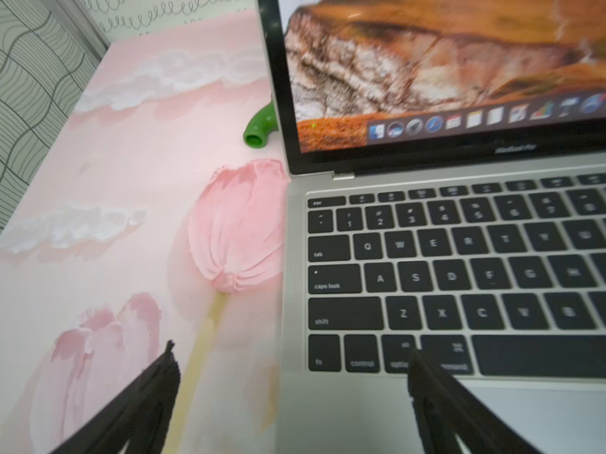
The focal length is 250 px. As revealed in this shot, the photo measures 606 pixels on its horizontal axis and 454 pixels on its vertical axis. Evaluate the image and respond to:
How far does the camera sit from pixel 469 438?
0.067 m

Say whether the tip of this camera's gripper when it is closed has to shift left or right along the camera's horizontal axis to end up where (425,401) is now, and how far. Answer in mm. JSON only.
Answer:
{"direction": "right", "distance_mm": 44}

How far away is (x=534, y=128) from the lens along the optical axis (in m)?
0.162

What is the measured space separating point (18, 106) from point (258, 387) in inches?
17.10

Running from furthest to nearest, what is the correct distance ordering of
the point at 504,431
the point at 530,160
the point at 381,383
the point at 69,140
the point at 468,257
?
the point at 69,140, the point at 530,160, the point at 468,257, the point at 381,383, the point at 504,431

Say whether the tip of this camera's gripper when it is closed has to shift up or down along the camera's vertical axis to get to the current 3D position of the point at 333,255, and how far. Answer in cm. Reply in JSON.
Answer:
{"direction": "up", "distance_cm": 3.2}

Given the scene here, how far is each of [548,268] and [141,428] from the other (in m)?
0.192

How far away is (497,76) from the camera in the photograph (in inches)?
5.69

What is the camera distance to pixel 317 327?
143mm

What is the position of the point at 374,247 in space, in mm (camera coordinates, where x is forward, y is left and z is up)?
(159, -44, -12)

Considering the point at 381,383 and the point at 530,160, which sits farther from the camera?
the point at 530,160

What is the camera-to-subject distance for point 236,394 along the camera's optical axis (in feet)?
0.463

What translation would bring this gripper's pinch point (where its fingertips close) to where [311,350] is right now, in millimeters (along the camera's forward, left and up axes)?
(42, -8, -14)

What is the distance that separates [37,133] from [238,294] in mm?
383

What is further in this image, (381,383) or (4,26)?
(4,26)

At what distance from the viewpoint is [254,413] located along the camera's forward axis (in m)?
0.135

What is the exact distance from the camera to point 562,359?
0.400 ft

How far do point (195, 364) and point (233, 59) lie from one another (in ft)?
0.997

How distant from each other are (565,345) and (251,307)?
15.9 centimetres

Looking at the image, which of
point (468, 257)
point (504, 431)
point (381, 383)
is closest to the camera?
point (504, 431)

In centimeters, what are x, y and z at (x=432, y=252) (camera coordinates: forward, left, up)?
(15.2, -7.5, -1.4)

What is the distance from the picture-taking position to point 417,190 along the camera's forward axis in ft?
0.563

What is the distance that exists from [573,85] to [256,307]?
0.217 meters

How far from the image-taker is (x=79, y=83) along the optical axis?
1.281 ft

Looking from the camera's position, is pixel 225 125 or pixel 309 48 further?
pixel 225 125

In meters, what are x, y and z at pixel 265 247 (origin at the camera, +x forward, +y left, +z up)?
(0.179, 0.027, -0.013)

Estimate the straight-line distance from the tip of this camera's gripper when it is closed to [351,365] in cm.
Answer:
4.9
